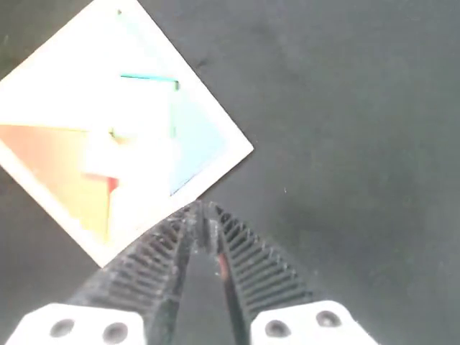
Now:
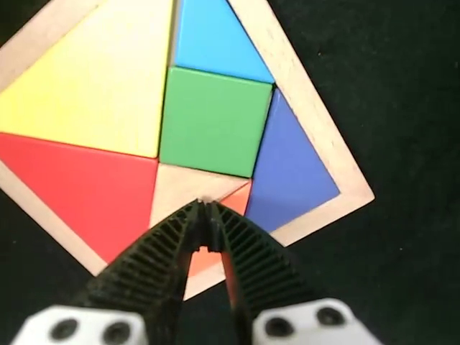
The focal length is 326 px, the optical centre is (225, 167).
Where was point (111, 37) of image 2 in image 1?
[80, 65]
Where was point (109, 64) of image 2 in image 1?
[80, 80]
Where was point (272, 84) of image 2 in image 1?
[176, 81]
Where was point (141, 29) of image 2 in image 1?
[98, 59]
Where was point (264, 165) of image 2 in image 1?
[181, 132]
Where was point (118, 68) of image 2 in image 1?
[85, 82]
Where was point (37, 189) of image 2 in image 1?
[31, 167]
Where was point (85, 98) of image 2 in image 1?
[65, 102]
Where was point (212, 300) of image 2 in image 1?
hidden
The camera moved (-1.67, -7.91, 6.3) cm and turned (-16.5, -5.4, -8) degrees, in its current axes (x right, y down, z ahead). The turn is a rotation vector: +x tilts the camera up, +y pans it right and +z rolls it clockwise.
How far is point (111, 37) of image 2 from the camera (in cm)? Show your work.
Match in image 1: (80, 65)
Lens distortion: small
Corrected for the turn = (80, 65) rotated by (16.5, 5.4, 8) degrees = (120, -66)
Shift in y = -66 − 37 = -103 px
Pixels from centre = -66 − 167 = -233 px
Depth = (focal length × move down − pixels from centre × move ahead) / shift = (326 × (-7.91) − (-233) × 6.3) / (-103) = (-2578.66 − (-1467.9)) / (-103) = -1110.76 / (-103) = 10.8 cm
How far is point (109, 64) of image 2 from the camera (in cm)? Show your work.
Match in image 1: (80, 80)
Lens distortion: small
Corrected for the turn = (80, 80) rotated by (16.5, 5.4, 8) degrees = (120, -47)
Shift in y = -47 − 64 = -111 px
Pixels from centre = -47 − 167 = -214 px
Depth = (focal length × move down − pixels from centre × move ahead) / shift = (326 × (-7.91) − (-214) × 6.3) / (-111) = (-2578.66 − (-1348.2)) / (-111) = -1230.46 / (-111) = 11.1 cm
